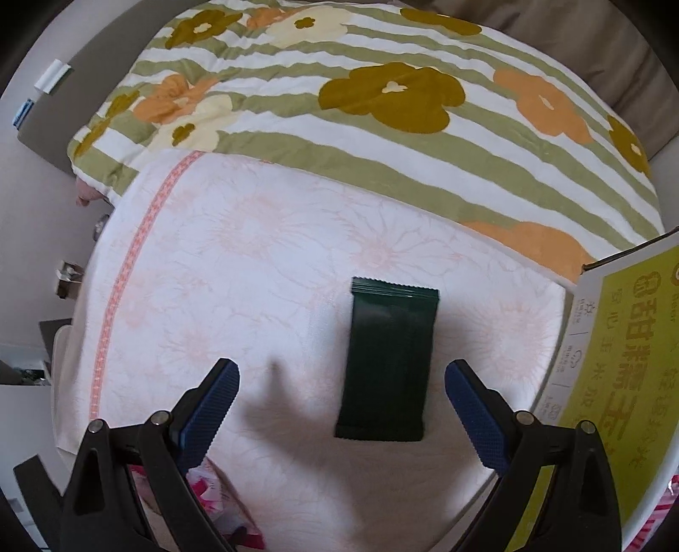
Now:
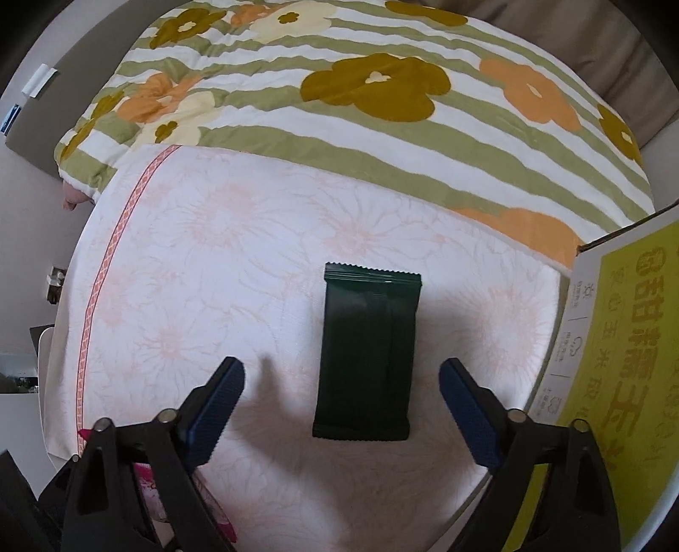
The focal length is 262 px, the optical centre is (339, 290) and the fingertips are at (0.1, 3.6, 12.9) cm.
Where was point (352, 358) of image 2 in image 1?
[375, 365]
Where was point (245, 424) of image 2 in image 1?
[268, 425]
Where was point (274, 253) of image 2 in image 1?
[303, 265]
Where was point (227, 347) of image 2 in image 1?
[255, 352]
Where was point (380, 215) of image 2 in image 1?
[403, 233]
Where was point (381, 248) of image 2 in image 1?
[403, 264]
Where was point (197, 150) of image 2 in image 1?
[222, 158]
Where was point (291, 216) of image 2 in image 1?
[319, 230]
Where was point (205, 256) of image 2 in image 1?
[233, 264]
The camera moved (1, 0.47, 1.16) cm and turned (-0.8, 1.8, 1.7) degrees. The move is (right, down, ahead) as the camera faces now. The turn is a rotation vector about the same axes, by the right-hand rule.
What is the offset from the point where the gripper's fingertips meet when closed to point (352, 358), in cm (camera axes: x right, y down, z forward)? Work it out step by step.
Match in image 1: (375, 365)
Lens distortion: small
With the camera's turn undone = (375, 365) rotated by (0.8, -1.8, -1.7) degrees = (369, 360)
Shift in x = 369 - 352 = 17 px
Pixels from centre = 369 - 339 = 30 px
Depth = (focal length · move right - pixels from centre · move ahead) / shift = (262 · 1 - 30 · 1.16) / 17 = (262 - 34.8) / 17 = 227.2 / 17 = 13.4 cm
Right of the camera = (x - centre x) · depth / focal length = (352 - 339) · 13.4 / 262 = 0.7 cm
Down from the camera = (y - centre y) · depth / focal length = (358 - 290) · 13.4 / 262 = 3.5 cm
From the fingertips = (right, down, depth) - fingertips = (0.7, 3.5, 13.4) - (0.1, 3.6, 12.9) = (0.6, -0.1, 0.5) cm
Would closing now pinch that exact spot? yes
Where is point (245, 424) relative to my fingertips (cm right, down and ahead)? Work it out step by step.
Match in image 1: (268, 425)
Lens distortion: too large to triangulate
Estimated depth ≈ 13.6 cm
Right of the camera ≈ -5.7 cm
Down from the camera ≈ 8.1 cm
From the fingertips = (right, down, depth) - fingertips = (-5.7, 8.1, 13.6) - (0.1, 3.6, 12.9) = (-5.8, 4.5, 0.7) cm
Would closing now pinch that exact spot? no
